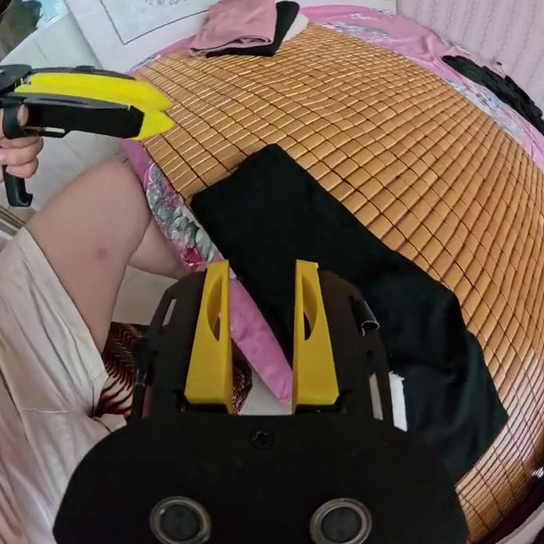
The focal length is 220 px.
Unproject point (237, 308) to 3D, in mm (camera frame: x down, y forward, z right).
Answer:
(52, 309, -48)

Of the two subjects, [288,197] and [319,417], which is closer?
[319,417]

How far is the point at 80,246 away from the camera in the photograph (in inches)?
11.18

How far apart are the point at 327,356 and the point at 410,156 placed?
0.463 metres

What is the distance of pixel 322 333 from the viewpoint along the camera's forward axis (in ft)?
0.252

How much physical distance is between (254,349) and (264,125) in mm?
409

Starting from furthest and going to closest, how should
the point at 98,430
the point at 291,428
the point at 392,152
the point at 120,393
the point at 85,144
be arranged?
the point at 85,144 → the point at 392,152 → the point at 120,393 → the point at 98,430 → the point at 291,428

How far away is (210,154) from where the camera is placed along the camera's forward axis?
36.8cm

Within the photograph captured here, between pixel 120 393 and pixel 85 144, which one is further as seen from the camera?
pixel 85 144

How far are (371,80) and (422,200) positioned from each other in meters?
0.425

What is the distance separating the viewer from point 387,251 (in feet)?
0.951

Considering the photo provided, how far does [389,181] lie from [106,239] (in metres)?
0.510

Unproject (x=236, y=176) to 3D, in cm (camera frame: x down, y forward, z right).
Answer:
(-14.9, 32.9, -5.5)

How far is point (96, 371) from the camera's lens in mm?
254

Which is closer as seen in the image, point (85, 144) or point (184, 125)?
point (184, 125)

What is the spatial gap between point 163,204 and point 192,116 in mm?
233

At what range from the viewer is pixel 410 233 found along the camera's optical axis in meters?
0.309

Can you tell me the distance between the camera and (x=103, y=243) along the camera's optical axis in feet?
1.069

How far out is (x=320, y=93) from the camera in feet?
1.404

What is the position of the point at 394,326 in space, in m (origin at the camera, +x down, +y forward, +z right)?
(0.070, 0.256, 0.155)

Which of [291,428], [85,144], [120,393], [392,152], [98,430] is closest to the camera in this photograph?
[291,428]

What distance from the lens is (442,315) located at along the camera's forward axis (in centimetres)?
24.1

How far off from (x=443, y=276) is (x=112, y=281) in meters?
0.559
